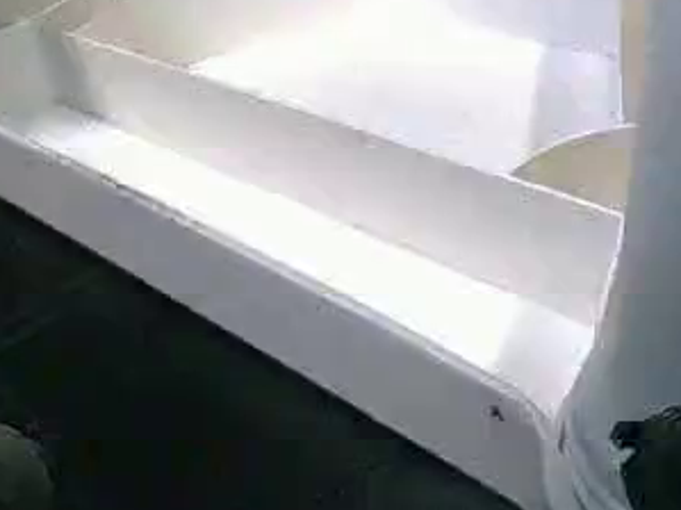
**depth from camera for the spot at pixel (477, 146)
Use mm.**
297 millimetres.

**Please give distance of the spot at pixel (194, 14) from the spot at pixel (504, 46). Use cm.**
11.9 centimetres.

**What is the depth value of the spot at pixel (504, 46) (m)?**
0.346 metres.

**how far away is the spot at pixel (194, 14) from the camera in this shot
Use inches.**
14.2 inches.

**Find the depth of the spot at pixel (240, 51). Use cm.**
37.2 centimetres.

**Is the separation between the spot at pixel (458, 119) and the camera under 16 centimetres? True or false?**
False.

